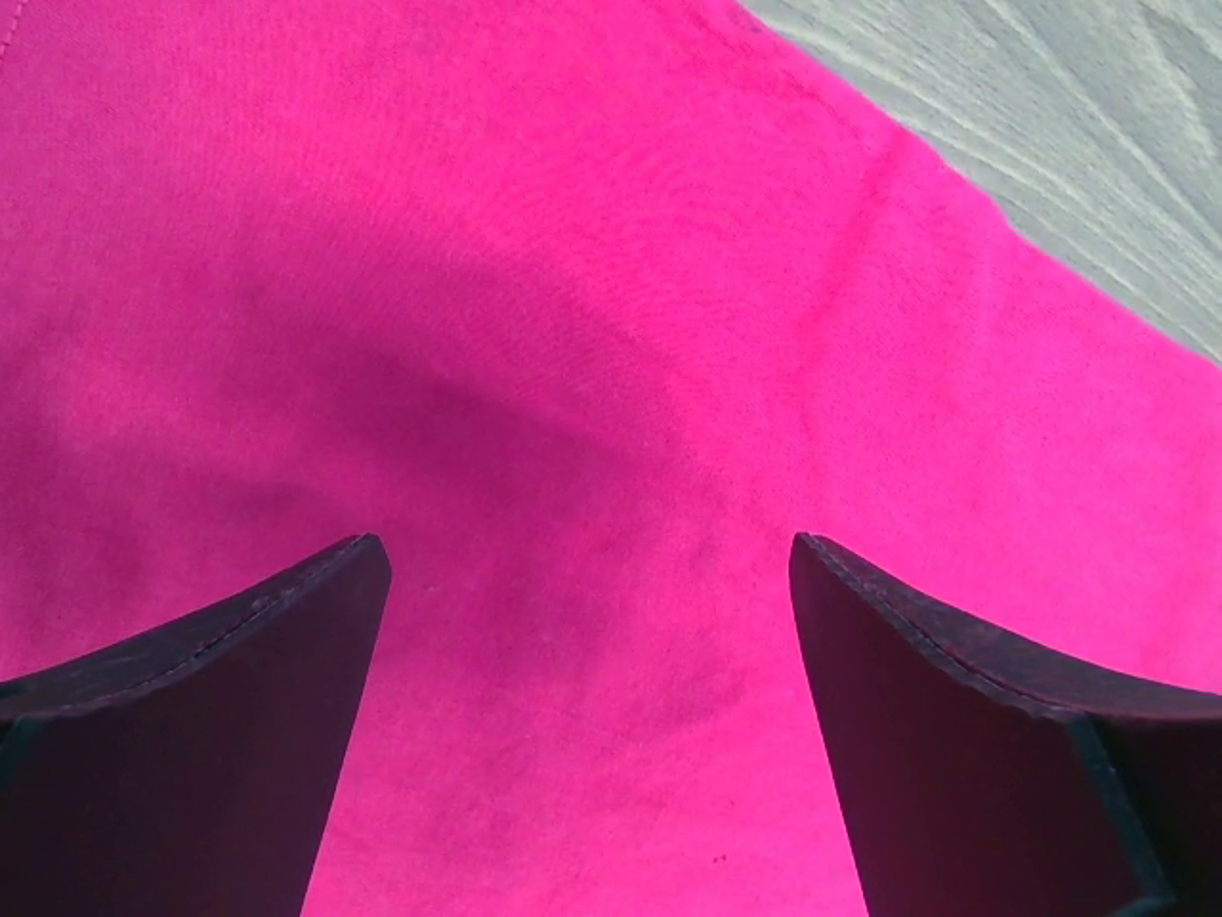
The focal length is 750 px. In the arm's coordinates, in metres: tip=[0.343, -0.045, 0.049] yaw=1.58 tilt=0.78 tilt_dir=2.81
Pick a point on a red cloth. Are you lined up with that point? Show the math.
Red cloth: pixel (575, 297)
Going straight down, the gripper lands at: (547, 513)
Offset right in the image ≈ 0.006 m
Offset up in the image ≈ 0.052 m
Image right, in the arm's axes = (cos(yaw), sin(yaw)) = (cos(1.58), sin(1.58)) = (-0.009, 1.000)
Image up, in the arm's axes = (-sin(yaw), cos(yaw)) = (-1.000, -0.009)
Move = offset right × image right + offset up × image up = 0.006 × (-0.009, 1.000) + 0.052 × (-1.000, -0.009) = (-0.052, 0.006) m
Target = tip + move = (0.343, -0.045) + (-0.052, 0.006) = (0.291, -0.039) m
Distance to move = √((-0.052)² + 0.006²) = 0.052 m
Lined up (within 0.02 m)? 0.052 ≥ 0.02, so no
